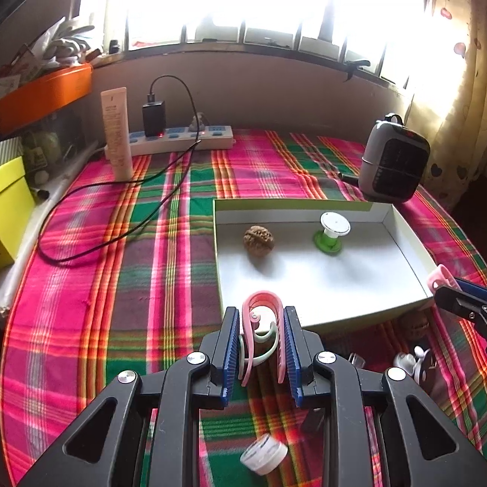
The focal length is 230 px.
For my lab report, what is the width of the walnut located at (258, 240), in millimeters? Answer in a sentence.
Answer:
The real width of the walnut located at (258, 240) is roughly 31 millimeters.
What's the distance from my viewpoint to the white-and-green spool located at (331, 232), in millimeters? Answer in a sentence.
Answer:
The distance from the camera to the white-and-green spool located at (331, 232) is 238 millimeters.
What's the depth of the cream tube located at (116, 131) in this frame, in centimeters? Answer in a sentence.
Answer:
The depth of the cream tube located at (116, 131) is 24.5 centimeters.
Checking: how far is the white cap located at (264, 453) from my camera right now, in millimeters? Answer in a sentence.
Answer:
The white cap located at (264, 453) appears at a camera distance of 101 millimeters.
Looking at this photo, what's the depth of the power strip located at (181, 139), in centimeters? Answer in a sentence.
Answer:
Along the camera's viewing axis, the power strip located at (181, 139) is 36.7 centimeters out.
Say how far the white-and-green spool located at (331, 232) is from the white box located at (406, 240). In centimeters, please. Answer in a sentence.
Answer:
Measured in 3D, the distance from the white-and-green spool located at (331, 232) to the white box located at (406, 240) is 11.8 centimeters.
